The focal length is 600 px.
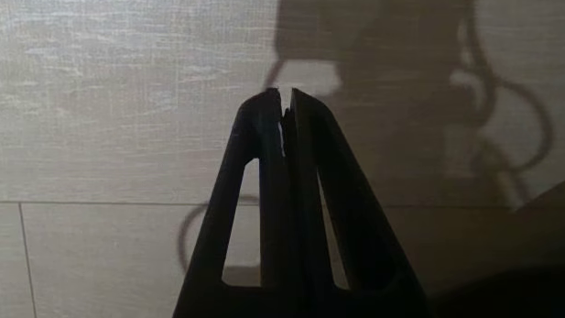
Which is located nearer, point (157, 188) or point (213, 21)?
point (213, 21)

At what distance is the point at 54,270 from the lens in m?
0.498

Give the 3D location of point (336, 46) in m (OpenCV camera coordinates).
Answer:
(0.038, -0.083, 0.437)

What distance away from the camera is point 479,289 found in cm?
53.8

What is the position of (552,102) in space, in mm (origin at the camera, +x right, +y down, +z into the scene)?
(204, -44, 469)

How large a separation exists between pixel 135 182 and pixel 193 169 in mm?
49

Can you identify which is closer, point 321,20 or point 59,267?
point 321,20

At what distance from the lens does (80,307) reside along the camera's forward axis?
0.517 metres

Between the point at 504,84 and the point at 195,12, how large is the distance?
0.776ft

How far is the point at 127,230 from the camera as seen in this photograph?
0.487m

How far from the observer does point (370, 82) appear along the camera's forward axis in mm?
450

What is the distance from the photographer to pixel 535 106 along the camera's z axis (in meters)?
0.469

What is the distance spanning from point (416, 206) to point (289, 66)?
16.0 centimetres

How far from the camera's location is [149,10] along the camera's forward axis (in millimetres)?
413

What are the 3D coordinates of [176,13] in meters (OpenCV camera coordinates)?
(-0.076, -0.104, 0.415)

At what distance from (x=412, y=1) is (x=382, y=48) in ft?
0.127

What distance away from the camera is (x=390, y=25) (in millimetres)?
433

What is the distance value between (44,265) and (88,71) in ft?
0.590

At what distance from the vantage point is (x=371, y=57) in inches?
17.41

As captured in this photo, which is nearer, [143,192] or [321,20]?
[321,20]

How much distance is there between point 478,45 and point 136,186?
28.1cm
